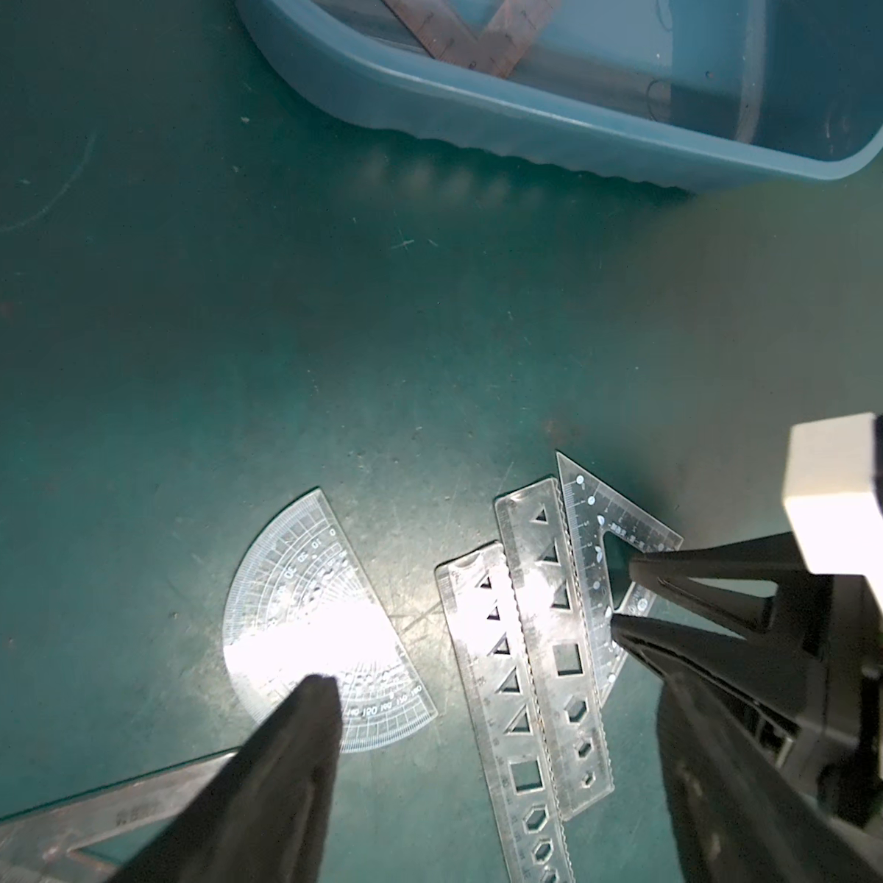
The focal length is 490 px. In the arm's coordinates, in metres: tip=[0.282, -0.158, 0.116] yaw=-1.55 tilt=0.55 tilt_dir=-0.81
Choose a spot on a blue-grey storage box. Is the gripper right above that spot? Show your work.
Blue-grey storage box: at (565, 115)
Spot straight below the gripper: (388, 537)
Gap right in the picture: about 0.037 m
Gap up in the picture: about 0.123 m
Picture right, in the arm's axes = (cos(yaw), sin(yaw)) = (cos(-1.55), sin(-1.55)) = (0.021, -1.000)
Picture up, in the arm's axes = (-sin(yaw), cos(yaw)) = (1.000, 0.021)
Move = gap right * picture right + gap up * picture up = 0.037 * (0.021, -1.000) + 0.123 * (1.000, 0.021) = (0.124, -0.034) m
Target = tip + move = (0.282, -0.158) + (0.124, -0.034) = (0.406, -0.192) m
Distance to move = sqrt(0.124^2 + (-0.034)^2) = 0.129 m
Lined up (within 0.02 m)? 0.129 >= 0.02, so no
